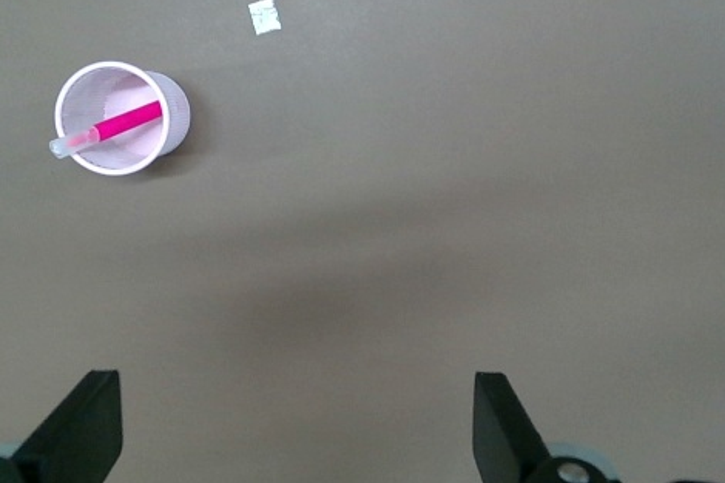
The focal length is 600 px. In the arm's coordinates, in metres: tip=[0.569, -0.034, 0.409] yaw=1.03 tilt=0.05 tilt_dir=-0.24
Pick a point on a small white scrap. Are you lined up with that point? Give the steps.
Small white scrap: pixel (263, 10)
Where the gripper would land: (321, 165)
Offset right in the picture ~ -0.050 m
Offset up in the picture ~ 0.146 m
Picture right, in the arm's axes = (cos(yaw), sin(yaw)) = (cos(1.03), sin(1.03)) = (0.515, 0.857)
Picture up, in the arm's axes = (-sin(yaw), cos(yaw)) = (-0.857, 0.515)
Move = offset right * picture right + offset up * picture up = -0.050 * (0.515, 0.857) + 0.146 * (-0.857, 0.515) = (-0.151, 0.032) m
New position = tip + move = (0.569, -0.034) + (-0.151, 0.032) = (0.418, -0.002) m
Length of the move = sqrt((-0.151)**2 + 0.032**2) = 0.154 m
Lined up (within 0.02 m)? 0.154 >= 0.02, so no
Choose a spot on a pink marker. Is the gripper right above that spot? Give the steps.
Pink marker: pixel (67, 145)
Where the gripper would land: (321, 165)
Offset right in the picture ~ -0.196 m
Offset up in the picture ~ 0.035 m
Picture right, in the arm's axes = (cos(yaw), sin(yaw)) = (cos(1.03), sin(1.03)) = (0.515, 0.857)
Picture up, in the arm's axes = (-sin(yaw), cos(yaw)) = (-0.857, 0.515)
Move = offset right * picture right + offset up * picture up = -0.196 * (0.515, 0.857) + 0.035 * (-0.857, 0.515) = (-0.131, -0.150) m
New position = tip + move = (0.569, -0.034) + (-0.131, -0.150) = (0.438, -0.184) m
Length of the move = sqrt((-0.131)**2 + (-0.150)**2) = 0.199 m
Lined up (within 0.02 m)? 0.199 >= 0.02, so no
